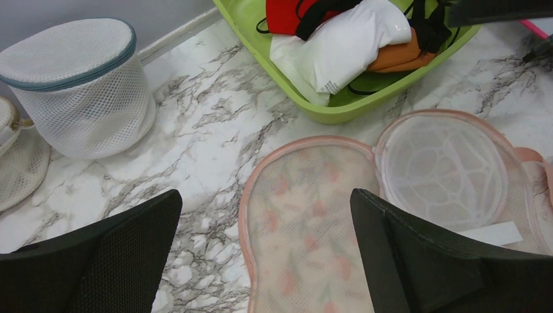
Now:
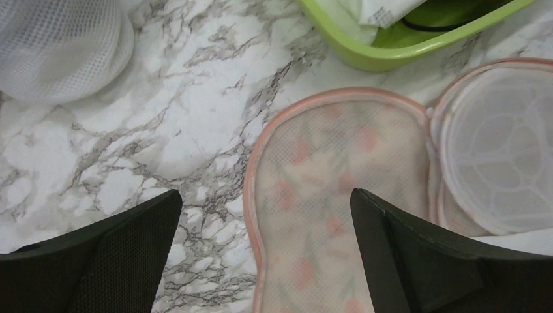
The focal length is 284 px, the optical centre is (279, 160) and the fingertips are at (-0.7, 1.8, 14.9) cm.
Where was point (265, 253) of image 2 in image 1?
[257, 267]
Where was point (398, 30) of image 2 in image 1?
[347, 95]
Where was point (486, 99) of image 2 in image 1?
[411, 138]
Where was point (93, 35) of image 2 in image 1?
[130, 108]
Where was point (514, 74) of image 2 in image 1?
[426, 120]
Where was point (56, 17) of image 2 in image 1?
[109, 98]
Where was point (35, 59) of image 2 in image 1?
[90, 126]
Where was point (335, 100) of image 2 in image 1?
[305, 146]
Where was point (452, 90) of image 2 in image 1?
[386, 133]
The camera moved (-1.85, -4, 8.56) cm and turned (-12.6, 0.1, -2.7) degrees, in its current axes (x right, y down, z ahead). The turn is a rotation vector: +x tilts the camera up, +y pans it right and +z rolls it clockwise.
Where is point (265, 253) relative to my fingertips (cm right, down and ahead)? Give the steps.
Same point in image 1: (257, 267)
Lens distortion: small
Without the rotation = (257, 267) rotated by (12.6, -0.1, 2.7) degrees = (254, 199)
Parallax in y = 199 − 253 = -54 px
Pixels from centre = 199 − 160 = 39 px
Depth = (focal length × move down − pixels from centre × move ahead) ÷ parallax = (284 × (-4) − 39 × 8.56) ÷ (-54) = (-1136 − 333.84) ÷ (-54) = -1469.84 ÷ (-54) = 27.2 cm
Right of the camera = (x − centre x) × depth ÷ focal length = (265 − 279) × 27.2 ÷ 284 = -1.3 cm
Down from the camera = (y − centre y) × depth ÷ focal length = (253 − 160) × 27.2 ÷ 284 = 8.9 cm
Offset = (right, down, depth) − fingertips = (-1.3, 8.9, 27.2) − (-0.7, 1.8, 14.9) = (-0.6, 7.1, 12.3) cm
Between the fingers? no
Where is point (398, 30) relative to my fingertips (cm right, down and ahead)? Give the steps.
Same point in image 1: (347, 95)
Lens distortion: small
Without the rotation = (347, 95) rotated by (12.6, -0.1, 2.7) degrees = (357, 28)
Parallax in x = 357 − 398 = -41 px
Pixels from centre = 357 − 279 = 78 px
Depth = (focal length × move right − pixels from centre × move ahead) ÷ parallax = (284 × (-1.85) − 78 × 8.56) ÷ (-41) = (-525.4 − 667.68) ÷ (-41) = -1193.08 ÷ (-41) = 29.1 cm
Right of the camera ≈ 12.4 cm
Down from the camera ≈ -13.4 cm
Offset = (right, down, depth) − fingertips = (12.4, -13.4, 29.1) − (-0.7, 1.8, 14.9) = (13.1, -15.2, 14.2) cm
Between the fingers? no
